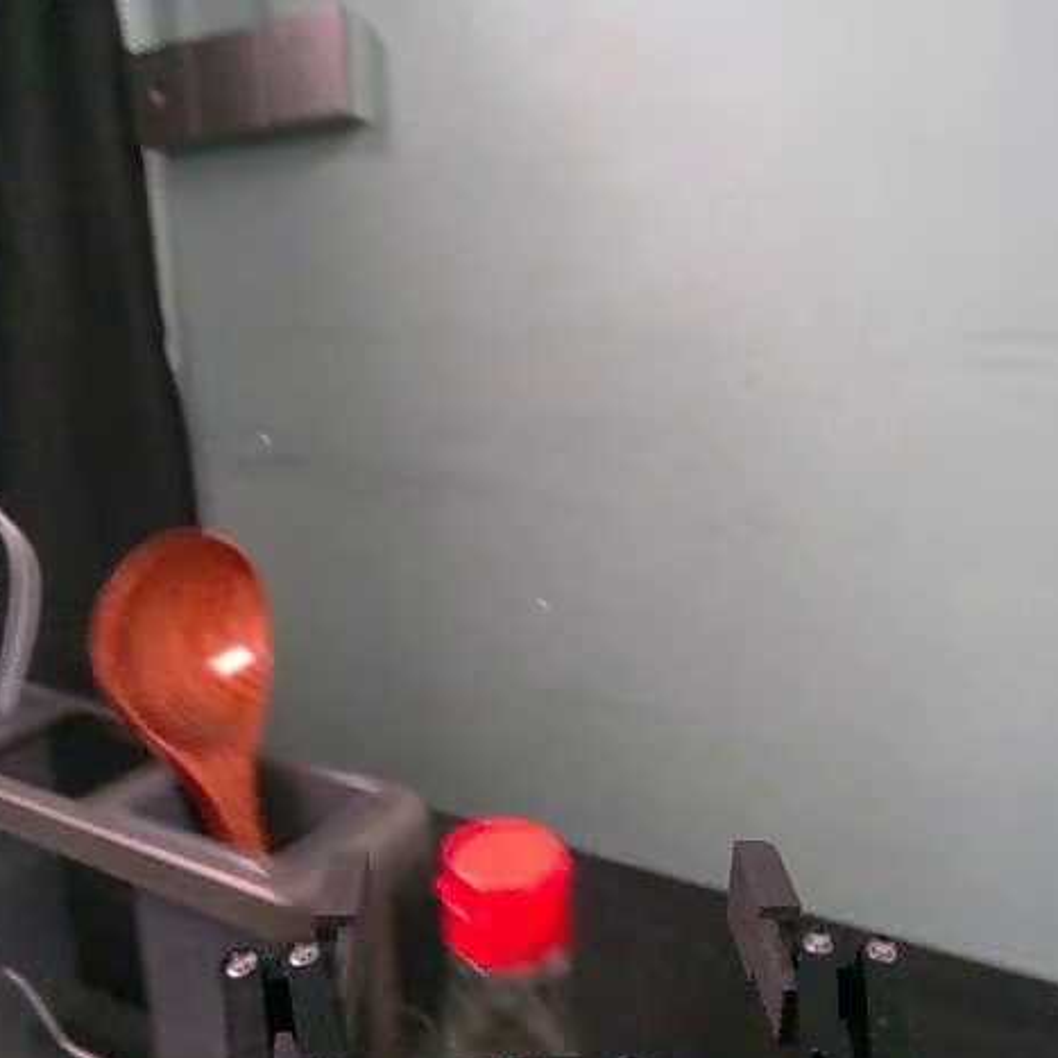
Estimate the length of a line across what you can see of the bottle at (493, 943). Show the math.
Physical size ≈ 2.9 cm
Opposite edges: (448, 944), (570, 942)
Size in the image = √((570 − 448)² + (944 − 942)²) = 122 px
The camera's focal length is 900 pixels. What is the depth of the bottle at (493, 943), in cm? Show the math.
Depth = focal length × physical size / size in the image = 900 × 2.9 / 122 = 21.4 cm
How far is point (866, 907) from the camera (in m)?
0.759
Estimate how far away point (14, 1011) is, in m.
0.334
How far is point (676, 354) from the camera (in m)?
0.725
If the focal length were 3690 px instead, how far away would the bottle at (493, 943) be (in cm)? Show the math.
Depth = focal length × physical size / size in the image = 3690 × 2.9 / 122 = 87.7 cm
